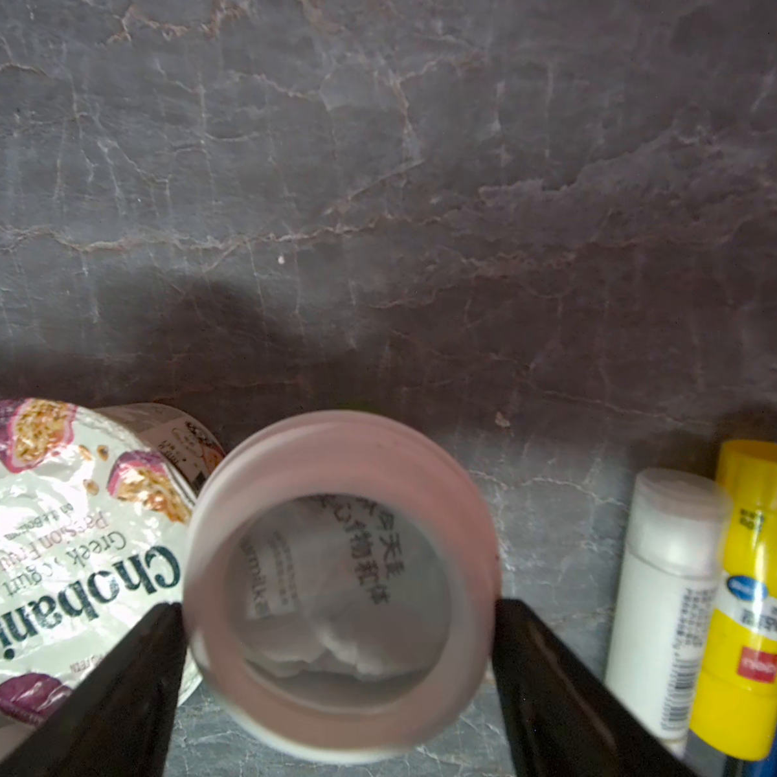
Relative to the jaws, the side-to-side position of the white stick seen at [666, 605] is 10.7 centimeters to the right.
The camera is separated from the foil-lidded Chobani cup by 12.1 centimeters.
Along where the gripper points, the separation between its tips and the yellow glue stick seen at [761, 592] is 3.1 centimeters.
Along the tool axis, the white stick seen at [666, 605] sits beyond the tool tip by 3.4 centimeters.
